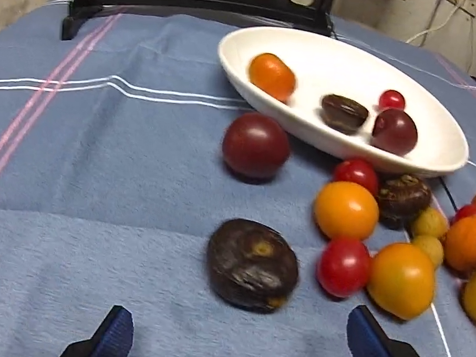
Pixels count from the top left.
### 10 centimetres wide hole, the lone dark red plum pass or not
Yes

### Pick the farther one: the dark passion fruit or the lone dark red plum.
The lone dark red plum is more distant.

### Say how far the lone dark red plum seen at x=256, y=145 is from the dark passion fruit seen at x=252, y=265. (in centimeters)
I'd say 7.9 centimetres.

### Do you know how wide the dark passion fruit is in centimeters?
My estimate is 4.4 centimetres.

